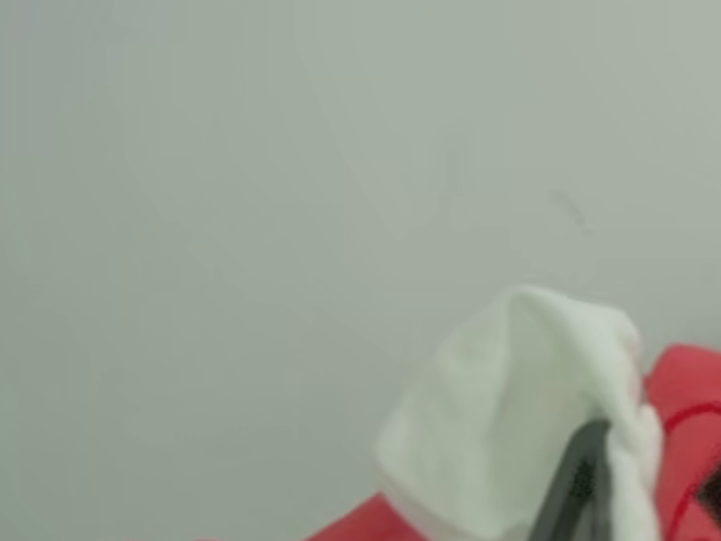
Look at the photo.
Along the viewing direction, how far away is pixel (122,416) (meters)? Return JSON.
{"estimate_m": 0.583}
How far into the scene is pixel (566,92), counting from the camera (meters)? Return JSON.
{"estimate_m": 0.621}
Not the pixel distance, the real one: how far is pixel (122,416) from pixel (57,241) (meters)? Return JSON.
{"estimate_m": 0.117}
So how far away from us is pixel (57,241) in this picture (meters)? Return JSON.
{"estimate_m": 0.533}
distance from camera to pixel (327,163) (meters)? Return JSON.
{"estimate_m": 0.575}
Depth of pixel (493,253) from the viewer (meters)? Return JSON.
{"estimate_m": 0.645}
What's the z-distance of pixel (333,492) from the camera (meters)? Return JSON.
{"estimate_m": 0.663}
